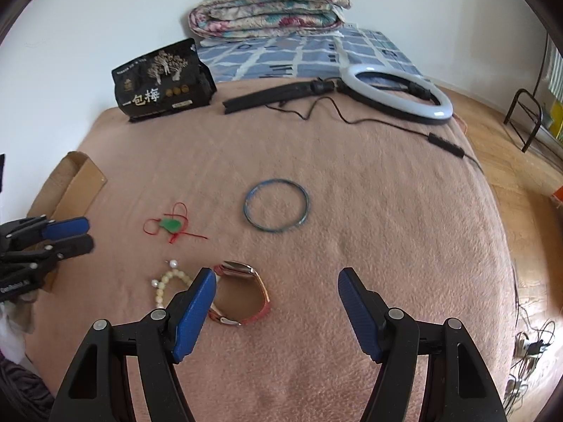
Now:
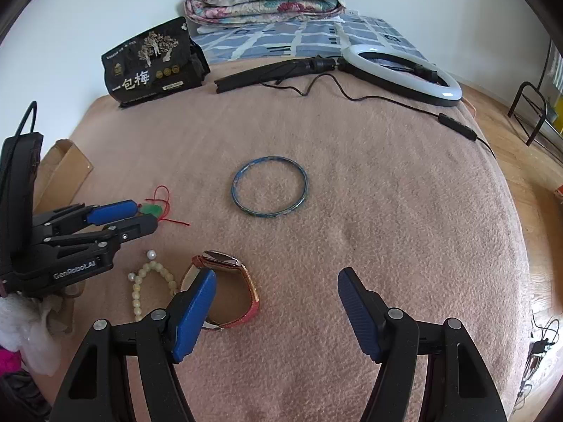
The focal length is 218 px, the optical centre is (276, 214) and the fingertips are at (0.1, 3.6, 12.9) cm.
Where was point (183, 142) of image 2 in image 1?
[196, 161]
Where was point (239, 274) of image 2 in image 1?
[253, 279]
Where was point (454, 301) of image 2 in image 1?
[435, 302]
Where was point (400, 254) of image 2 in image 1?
[386, 263]
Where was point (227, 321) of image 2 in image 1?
[243, 318]
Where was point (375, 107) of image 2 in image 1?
[370, 130]
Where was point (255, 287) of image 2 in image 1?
[267, 290]
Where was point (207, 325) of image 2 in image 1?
[228, 322]
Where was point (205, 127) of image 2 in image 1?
[216, 148]
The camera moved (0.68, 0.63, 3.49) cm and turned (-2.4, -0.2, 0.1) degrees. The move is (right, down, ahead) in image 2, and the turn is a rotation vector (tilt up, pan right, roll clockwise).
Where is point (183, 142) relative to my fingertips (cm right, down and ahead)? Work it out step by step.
Same point in image 1: (196, 161)
Lens distortion: too large to triangulate
Depth ≈ 25.2 cm
Right of the camera ≈ -12.1 cm
Down from the camera ≈ -9.3 cm
Offset = (right, down, depth) - fingertips = (-12.1, -9.3, 25.2) - (0.1, 3.6, 12.9) = (-12.2, -12.9, 12.3) cm
Would the fingertips close on that exact spot? no
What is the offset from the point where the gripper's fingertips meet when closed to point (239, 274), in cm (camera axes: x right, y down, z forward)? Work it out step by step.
Same point in image 1: (253, 279)
Lens distortion: small
With the camera's turn undone = (253, 279) rotated by (2.4, 0.2, -0.1) degrees = (254, 269)
Disparity in x = 254 - 239 = 15 px
Pixels from centre = 254 - 276 = -22 px
Depth = (focal length × move right - pixels from centre × move ahead) / disparity = (218 × 0.68 - (-22) × 3.49) / 15 = (148.24 - (-76.78)) / 15 = 225.02 / 15 = 15.0 cm
Right of the camera ≈ -2.7 cm
Down from the camera ≈ 4.3 cm
Offset = (right, down, depth) - fingertips = (-2.7, 4.3, 15.0) - (0.1, 3.6, 12.9) = (-2.8, 0.7, 2.1) cm
Would the fingertips close on that exact spot? no
